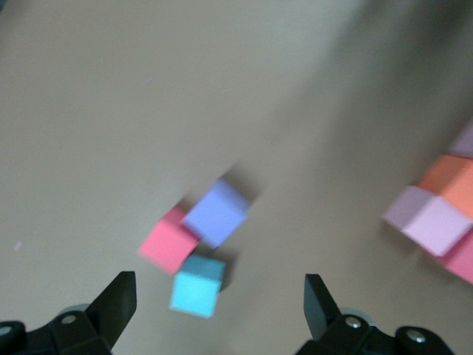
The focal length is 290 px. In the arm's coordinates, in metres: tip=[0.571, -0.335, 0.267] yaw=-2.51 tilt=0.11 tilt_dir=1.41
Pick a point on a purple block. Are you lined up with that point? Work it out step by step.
Purple block: pixel (462, 147)
Going straight down, the gripper lands at: (246, 192)
Gap right in the picture ≈ 0.301 m
Gap up in the picture ≈ 0.062 m
Picture right, in the arm's axes = (cos(yaw), sin(yaw)) = (cos(-2.51), sin(-2.51)) = (-0.807, -0.590)
Picture up, in the arm's axes = (-sin(yaw), cos(yaw)) = (0.590, -0.807)
Move = gap right × picture right + gap up × picture up = 0.301 × (-0.807, -0.590) + 0.062 × (0.590, -0.807) = (-0.206, -0.228) m
New position = tip + move = (0.571, -0.335) + (-0.206, -0.228) = (0.365, -0.563) m
Length of the move = √((-0.206)² + (-0.228)²) = 0.307 m
Lined up (within 0.02 m)? 0.307 ≥ 0.02, so no
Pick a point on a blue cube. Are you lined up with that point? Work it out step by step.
Blue cube: pixel (197, 281)
Going straight down, the gripper lands at: (246, 192)
Gap right in the picture ≈ -0.067 m
Gap up in the picture ≈ -0.117 m
Picture right, in the arm's axes = (cos(yaw), sin(yaw)) = (cos(-2.51), sin(-2.51)) = (-0.807, -0.590)
Picture up, in the arm's axes = (-sin(yaw), cos(yaw)) = (0.590, -0.807)
Move = gap right × picture right + gap up × picture up = -0.067 × (-0.807, -0.590) + (-0.117) × (0.590, -0.807) = (-0.015, 0.134) m
New position = tip + move = (0.571, -0.335) + (-0.015, 0.134) = (0.556, -0.201) m
Length of the move = √((-0.015)² + 0.134²) = 0.135 m
Lined up (within 0.02 m)? 0.135 ≥ 0.02, so no
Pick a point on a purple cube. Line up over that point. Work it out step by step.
Purple cube: pixel (421, 214)
Going straight down, the gripper lands at: (246, 192)
Gap right in the picture ≈ 0.225 m
Gap up in the picture ≈ -0.017 m
Picture right, in the arm's axes = (cos(yaw), sin(yaw)) = (cos(-2.51), sin(-2.51)) = (-0.807, -0.590)
Picture up, in the arm's axes = (-sin(yaw), cos(yaw)) = (0.590, -0.807)
Move = gap right × picture right + gap up × picture up = 0.225 × (-0.807, -0.590) + (-0.017) × (0.590, -0.807) = (-0.192, -0.119) m
New position = tip + move = (0.571, -0.335) + (-0.192, -0.119) = (0.379, -0.454) m
Length of the move = √((-0.192)² + (-0.119)²) = 0.226 m
Already lined up (within 0.02 m)? 0.226 ≥ 0.02, so no
